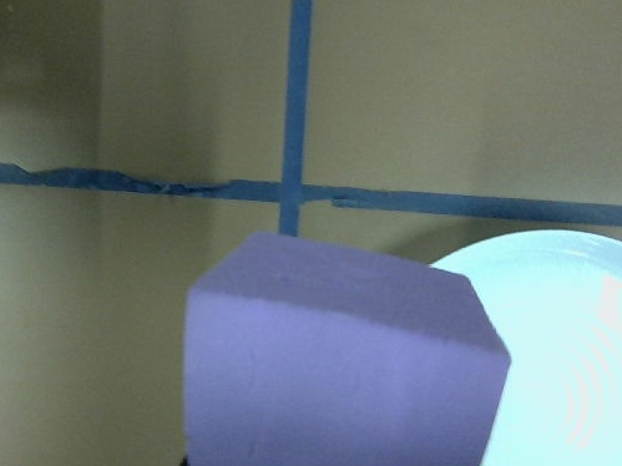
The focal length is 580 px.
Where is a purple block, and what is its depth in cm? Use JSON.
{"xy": [345, 369], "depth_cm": 10.8}
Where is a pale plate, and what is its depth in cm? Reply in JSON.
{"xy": [576, 300], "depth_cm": 28.2}
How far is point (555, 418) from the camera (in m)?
0.291
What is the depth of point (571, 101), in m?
0.273
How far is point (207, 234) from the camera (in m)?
0.290
